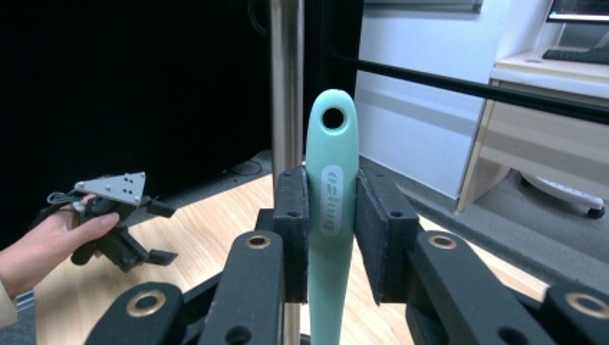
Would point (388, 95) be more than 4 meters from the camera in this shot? Nope.
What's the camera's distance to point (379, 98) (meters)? Roughly 1.71 meters.
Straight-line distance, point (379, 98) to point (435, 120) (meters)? Roughly 0.34 meters.
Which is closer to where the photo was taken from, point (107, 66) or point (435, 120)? Point (107, 66).
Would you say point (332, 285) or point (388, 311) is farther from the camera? Point (388, 311).
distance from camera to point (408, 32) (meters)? Roughly 1.48 meters.
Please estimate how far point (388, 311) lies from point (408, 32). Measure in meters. Roughly 1.42 meters.
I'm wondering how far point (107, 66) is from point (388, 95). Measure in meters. Roughly 1.30 meters.
